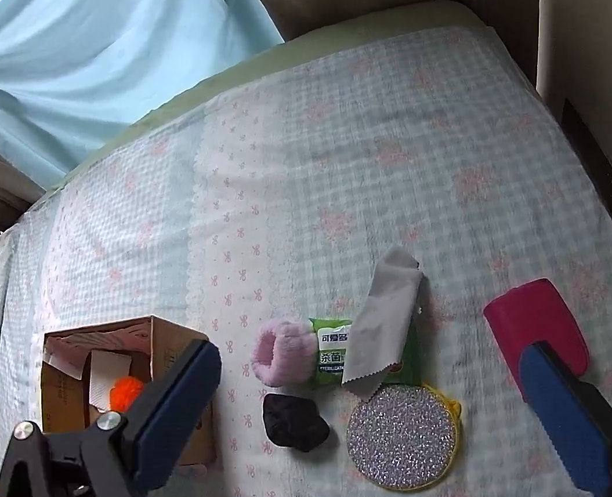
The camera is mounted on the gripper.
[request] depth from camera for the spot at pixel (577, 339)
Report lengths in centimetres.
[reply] about 22.8 cm
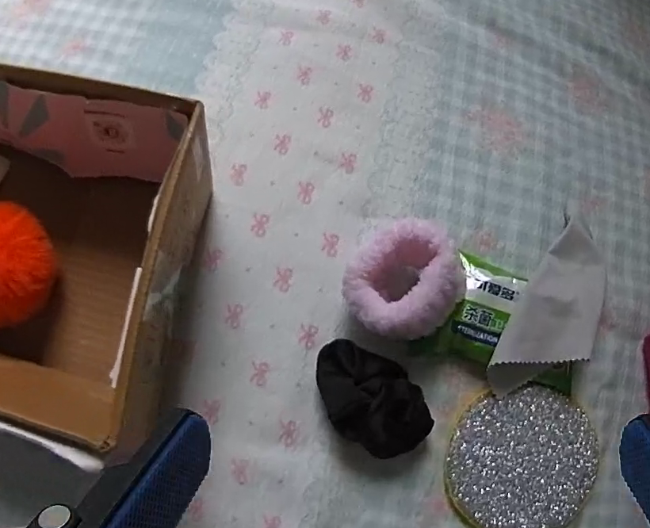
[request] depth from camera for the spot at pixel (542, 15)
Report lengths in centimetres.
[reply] about 40.2 cm
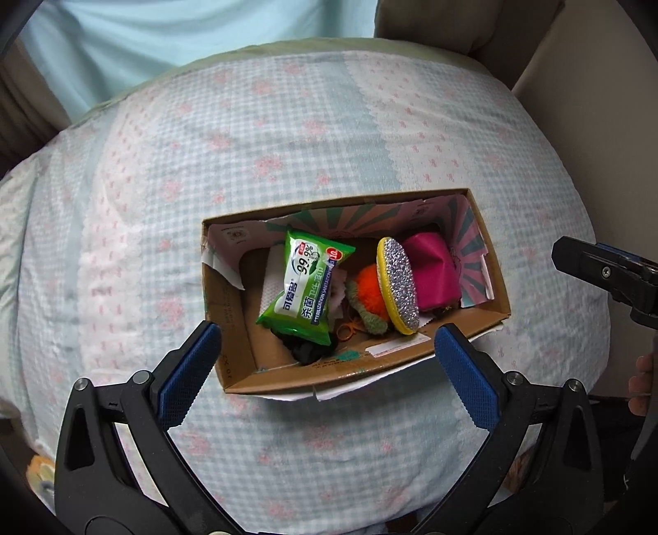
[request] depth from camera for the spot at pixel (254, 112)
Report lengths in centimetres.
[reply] about 40.7 cm
